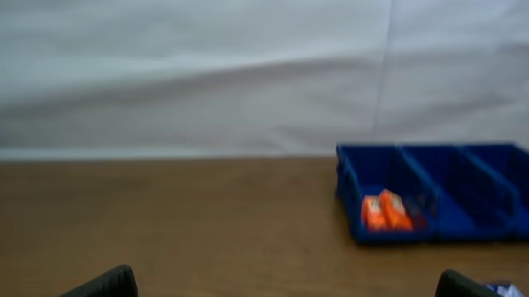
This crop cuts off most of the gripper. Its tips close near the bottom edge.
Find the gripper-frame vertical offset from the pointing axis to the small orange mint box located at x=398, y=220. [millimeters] Down by 166 millimeters
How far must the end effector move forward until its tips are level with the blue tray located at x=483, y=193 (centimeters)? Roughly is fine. 32 centimeters
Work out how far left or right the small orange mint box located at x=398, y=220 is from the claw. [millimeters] Right by 139 millimeters
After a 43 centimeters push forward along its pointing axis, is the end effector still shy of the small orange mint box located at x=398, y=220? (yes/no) No
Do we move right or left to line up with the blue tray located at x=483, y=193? Right
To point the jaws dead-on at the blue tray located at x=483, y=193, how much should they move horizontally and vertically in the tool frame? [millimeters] Right by 262 millimeters / down by 142 millimeters
